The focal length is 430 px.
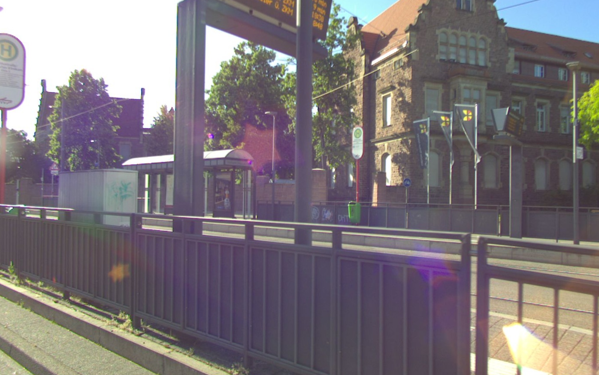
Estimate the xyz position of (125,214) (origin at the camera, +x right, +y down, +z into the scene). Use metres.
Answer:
(-1.73, 0.26, 4.25)

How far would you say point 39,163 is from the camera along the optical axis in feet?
194

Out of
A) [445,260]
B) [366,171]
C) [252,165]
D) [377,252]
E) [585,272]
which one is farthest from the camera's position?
[366,171]

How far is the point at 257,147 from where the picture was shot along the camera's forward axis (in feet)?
152

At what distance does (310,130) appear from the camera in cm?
267

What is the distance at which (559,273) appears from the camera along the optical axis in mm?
8677

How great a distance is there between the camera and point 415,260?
10.1 metres

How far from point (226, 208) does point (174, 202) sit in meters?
16.7

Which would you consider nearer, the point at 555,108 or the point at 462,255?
the point at 462,255

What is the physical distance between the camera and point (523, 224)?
12190 millimetres

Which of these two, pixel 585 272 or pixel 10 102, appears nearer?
pixel 10 102

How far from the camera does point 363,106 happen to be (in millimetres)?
37979

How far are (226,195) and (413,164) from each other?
671 inches

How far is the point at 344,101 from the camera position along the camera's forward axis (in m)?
33.8

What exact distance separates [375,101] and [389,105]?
1936 millimetres

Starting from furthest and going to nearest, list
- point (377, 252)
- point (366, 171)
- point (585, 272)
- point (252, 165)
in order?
point (366, 171) > point (252, 165) > point (377, 252) > point (585, 272)

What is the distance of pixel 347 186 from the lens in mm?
40554

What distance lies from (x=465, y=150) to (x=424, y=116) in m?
4.09

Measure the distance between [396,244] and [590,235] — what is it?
15.9 feet

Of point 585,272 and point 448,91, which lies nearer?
point 585,272

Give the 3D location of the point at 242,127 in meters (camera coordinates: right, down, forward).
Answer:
(-6.88, -7.05, 51.65)

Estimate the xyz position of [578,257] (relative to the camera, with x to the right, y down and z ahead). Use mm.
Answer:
(5966, 1451, 9398)

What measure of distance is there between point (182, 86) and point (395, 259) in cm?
786
